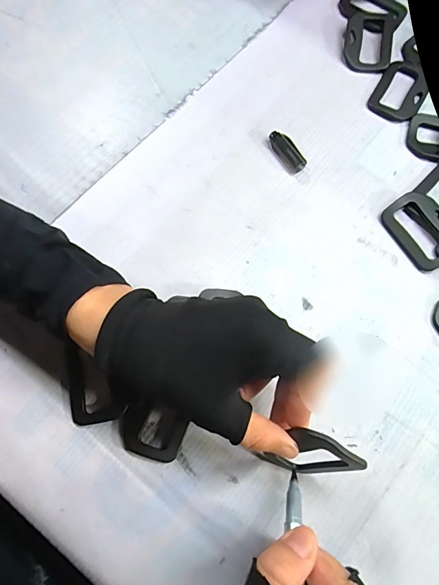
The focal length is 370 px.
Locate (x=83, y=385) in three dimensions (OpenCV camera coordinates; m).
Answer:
(-0.093, 0.064, 0.257)

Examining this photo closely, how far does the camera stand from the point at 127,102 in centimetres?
32.5

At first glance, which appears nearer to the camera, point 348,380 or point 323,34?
point 348,380

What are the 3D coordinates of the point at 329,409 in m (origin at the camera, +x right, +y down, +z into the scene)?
(0.075, 0.079, 0.253)

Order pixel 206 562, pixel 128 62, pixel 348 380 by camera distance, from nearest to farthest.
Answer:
pixel 206 562 → pixel 348 380 → pixel 128 62

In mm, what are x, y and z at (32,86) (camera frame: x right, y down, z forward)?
(-167, -184, 334)

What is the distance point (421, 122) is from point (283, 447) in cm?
29.4

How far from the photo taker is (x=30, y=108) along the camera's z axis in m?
0.325

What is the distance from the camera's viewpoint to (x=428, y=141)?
12.48 inches

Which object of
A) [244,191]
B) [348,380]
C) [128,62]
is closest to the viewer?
[348,380]

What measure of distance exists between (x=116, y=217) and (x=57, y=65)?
0.556 feet

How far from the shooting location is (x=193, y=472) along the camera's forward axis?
0.242 m

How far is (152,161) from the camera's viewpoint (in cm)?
30.8

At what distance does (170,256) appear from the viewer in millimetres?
284

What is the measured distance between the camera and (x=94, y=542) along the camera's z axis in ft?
0.758

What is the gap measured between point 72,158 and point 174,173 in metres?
0.085

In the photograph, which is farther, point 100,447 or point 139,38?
point 139,38

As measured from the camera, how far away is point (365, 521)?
0.232 metres

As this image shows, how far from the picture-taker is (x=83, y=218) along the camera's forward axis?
29.1cm

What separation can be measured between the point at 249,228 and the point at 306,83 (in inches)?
6.06

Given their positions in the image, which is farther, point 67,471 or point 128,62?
point 128,62

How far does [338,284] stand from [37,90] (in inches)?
12.20

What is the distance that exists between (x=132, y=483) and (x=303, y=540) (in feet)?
0.364
